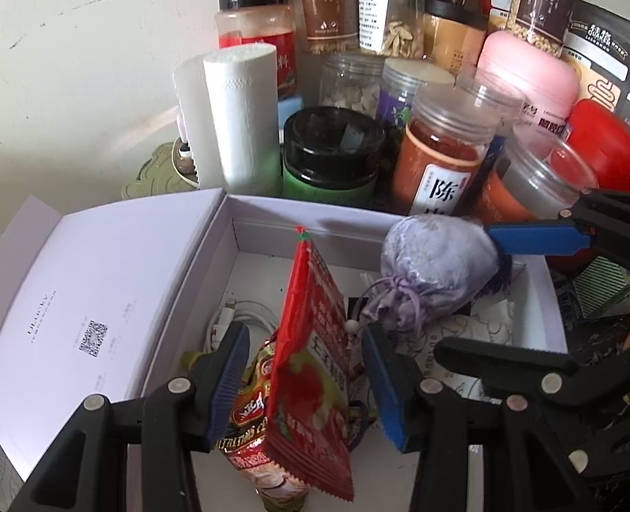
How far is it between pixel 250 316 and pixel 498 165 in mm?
234

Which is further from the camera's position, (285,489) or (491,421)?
(285,489)

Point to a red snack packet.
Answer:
(311, 372)

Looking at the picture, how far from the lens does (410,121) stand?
0.670ft

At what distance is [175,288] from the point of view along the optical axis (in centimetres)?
16.0

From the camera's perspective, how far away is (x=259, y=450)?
11.7 centimetres

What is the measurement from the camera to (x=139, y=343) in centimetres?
13.6

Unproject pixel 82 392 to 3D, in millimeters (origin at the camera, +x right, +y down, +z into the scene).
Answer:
(-133, 80, 121)

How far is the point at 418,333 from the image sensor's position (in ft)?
0.528

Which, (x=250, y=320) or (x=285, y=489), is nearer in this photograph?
(x=285, y=489)

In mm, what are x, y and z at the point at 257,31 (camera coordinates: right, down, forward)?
(-52, -207, 217)

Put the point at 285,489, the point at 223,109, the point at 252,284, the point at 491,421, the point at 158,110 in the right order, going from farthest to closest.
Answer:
1. the point at 158,110
2. the point at 252,284
3. the point at 223,109
4. the point at 285,489
5. the point at 491,421

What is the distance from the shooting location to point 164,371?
14.5 cm

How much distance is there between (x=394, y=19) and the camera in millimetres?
209

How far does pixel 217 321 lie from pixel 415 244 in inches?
5.59

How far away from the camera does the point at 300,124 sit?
23.0cm

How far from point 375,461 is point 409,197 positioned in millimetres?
201

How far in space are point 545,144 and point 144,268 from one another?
1.140 feet

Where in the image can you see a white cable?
(243, 318)
